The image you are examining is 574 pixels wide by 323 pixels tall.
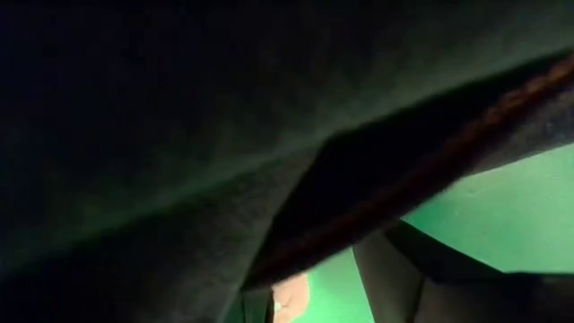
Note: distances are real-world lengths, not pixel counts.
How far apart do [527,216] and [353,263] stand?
7.3 centimetres

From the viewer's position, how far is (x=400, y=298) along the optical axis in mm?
74

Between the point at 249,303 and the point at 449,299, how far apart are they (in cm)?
4.0

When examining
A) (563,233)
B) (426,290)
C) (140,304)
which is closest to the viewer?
(140,304)

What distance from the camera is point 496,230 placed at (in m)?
0.118

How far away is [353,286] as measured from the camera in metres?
0.136

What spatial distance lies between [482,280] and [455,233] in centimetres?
8.6

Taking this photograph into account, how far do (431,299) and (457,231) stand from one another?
7.4 cm

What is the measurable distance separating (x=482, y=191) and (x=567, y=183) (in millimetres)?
28

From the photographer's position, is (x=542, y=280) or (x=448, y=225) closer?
(x=542, y=280)

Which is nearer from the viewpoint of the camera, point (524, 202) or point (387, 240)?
point (387, 240)

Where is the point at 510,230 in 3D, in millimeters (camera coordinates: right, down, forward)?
(91, 28, 117)

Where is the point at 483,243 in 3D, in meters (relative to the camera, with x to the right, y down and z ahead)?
(0.082, 0.034, 0.120)

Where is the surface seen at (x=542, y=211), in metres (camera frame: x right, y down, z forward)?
(0.101, 0.019, 0.113)

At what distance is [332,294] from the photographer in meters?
0.140

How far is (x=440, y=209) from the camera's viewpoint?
0.403 feet

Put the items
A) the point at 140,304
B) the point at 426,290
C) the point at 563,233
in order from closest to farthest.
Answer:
the point at 140,304 < the point at 426,290 < the point at 563,233

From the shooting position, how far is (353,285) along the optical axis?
0.136m

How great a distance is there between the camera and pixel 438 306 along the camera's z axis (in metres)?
0.059

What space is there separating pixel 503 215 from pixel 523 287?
9.6 cm

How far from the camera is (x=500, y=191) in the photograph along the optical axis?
11.6cm

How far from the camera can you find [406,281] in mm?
70

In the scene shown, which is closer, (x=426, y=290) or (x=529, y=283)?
(x=529, y=283)
